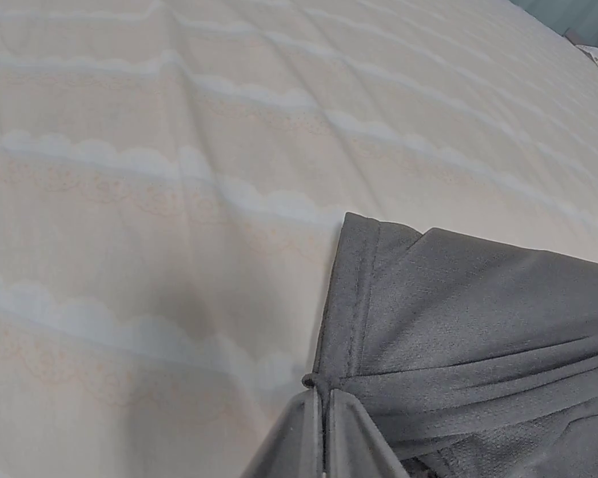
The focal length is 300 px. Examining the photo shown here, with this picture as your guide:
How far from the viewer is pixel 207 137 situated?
0.153 m

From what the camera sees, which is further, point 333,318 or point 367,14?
point 367,14

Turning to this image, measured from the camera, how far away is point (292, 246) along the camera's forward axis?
135mm

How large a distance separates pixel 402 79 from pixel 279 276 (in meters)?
0.205

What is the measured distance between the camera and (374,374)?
0.112 m

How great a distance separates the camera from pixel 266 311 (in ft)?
0.389

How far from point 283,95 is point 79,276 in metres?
0.152

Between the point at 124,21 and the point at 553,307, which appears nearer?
the point at 553,307

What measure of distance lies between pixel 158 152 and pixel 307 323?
0.111m

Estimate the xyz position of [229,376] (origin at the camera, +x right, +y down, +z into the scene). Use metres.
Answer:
(-0.027, 0.051, 0.104)

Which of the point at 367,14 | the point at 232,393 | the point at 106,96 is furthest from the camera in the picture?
the point at 367,14

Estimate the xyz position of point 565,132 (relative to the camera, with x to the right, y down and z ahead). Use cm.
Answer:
(34.5, -14.4, 28.7)

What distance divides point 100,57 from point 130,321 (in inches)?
7.46

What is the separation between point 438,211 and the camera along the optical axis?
0.546 ft

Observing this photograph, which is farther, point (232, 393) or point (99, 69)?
point (99, 69)

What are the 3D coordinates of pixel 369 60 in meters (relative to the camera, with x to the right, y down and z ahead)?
(0.059, -0.155, 0.228)

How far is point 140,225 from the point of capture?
12.3 cm

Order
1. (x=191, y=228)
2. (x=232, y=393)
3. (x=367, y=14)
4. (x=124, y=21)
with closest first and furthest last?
(x=232, y=393) < (x=191, y=228) < (x=124, y=21) < (x=367, y=14)

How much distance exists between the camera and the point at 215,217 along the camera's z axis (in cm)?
13.2

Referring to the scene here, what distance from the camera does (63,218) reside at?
11.6 centimetres

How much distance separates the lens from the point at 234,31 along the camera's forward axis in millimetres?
207

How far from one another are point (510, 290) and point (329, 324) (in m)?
0.111

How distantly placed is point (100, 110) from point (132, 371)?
14.3 cm
